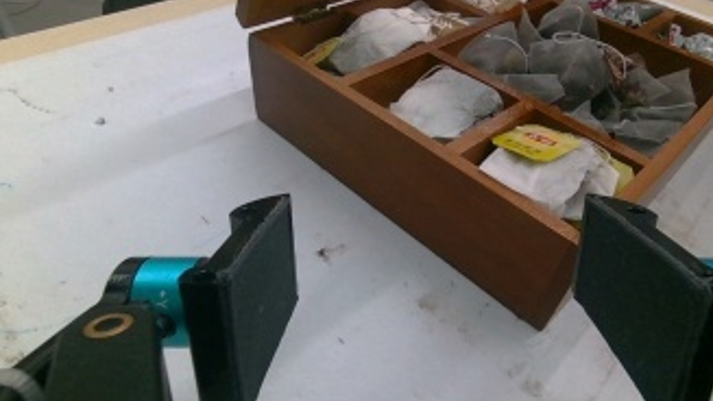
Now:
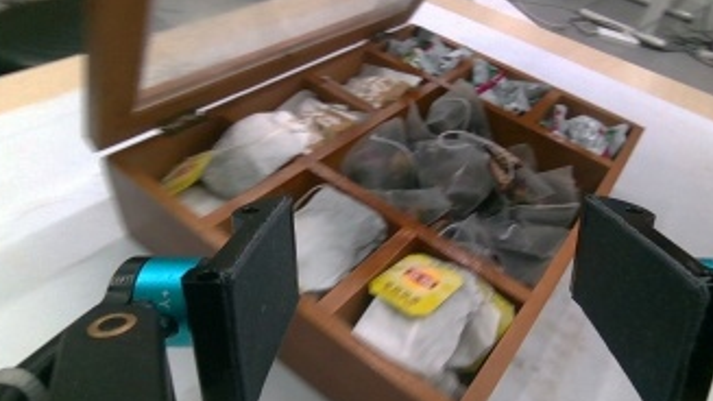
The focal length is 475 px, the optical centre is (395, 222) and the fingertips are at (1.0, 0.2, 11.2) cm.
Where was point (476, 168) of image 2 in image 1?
[591, 60]
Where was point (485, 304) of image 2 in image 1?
[602, 165]
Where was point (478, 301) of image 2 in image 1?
[596, 163]
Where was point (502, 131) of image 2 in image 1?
[614, 41]
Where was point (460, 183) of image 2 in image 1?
[574, 74]
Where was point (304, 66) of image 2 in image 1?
out of view
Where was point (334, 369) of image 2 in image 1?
[455, 211]
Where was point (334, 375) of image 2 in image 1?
[454, 219]
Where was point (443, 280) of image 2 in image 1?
[562, 141]
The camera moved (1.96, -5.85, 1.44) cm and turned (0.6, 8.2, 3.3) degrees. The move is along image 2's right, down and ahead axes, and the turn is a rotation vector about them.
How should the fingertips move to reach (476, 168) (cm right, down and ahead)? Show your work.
Match in image 1: (591, 60)
Lens distortion: small
Without the rotation = (591, 60) rotated by (-0.6, -8.2, -3.3) degrees = (506, 64)
Shift in y = 64 − 168 = -104 px
Pixels from centre = 64 − 222 = -158 px
Depth = (focal length × move down − pixels from centre × move ahead) ÷ shift = (475 × (-5.85) − (-158) × 1.44) ÷ (-104) = (-2778.75 − (-227.52)) ÷ (-104) = -2551.23 ÷ (-104) = 24.5 cm
Right of the camera = (x − centre x) × depth ÷ focal length = (476 − 395) × 24.5 ÷ 475 = 4.2 cm
Down from the camera = (y − centre y) × depth ÷ focal length = (168 − 222) × 24.5 ÷ 475 = -2.8 cm
Offset = (right, down, depth) − fingertips = (4.2, -2.8, 24.5) − (1.0, 0.2, 11.2) = (3.2, -3.0, 13.3) cm
If I closed now, would that point be between the fingertips? no
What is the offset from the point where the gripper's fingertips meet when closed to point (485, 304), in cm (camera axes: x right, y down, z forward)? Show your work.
Match in image 1: (602, 165)
Lens distortion: small
Without the rotation = (602, 165) rotated by (-0.6, -8.2, -3.3) degrees = (522, 163)
Shift in y = 163 − 304 = -141 px
Pixels from centre = 163 − 222 = -59 px
Depth = (focal length × move down − pixels from centre × move ahead) ÷ shift = (475 × (-5.85) − (-59) × 1.44) ÷ (-141) = (-2778.75 − (-84.96)) ÷ (-141) = -2693.79 ÷ (-141) = 19.1 cm
Right of the camera = (x − centre x) × depth ÷ focal length = (485 − 395) × 19.1 ÷ 475 = 3.6 cm
Down from the camera = (y − centre y) × depth ÷ focal length = (304 − 222) × 19.1 ÷ 475 = 3.3 cm
Offset = (right, down, depth) − fingertips = (3.6, 3.3, 19.1) − (1.0, 0.2, 11.2) = (2.6, 3.1, 7.9) cm
If I closed now, would that point be between the fingertips? no
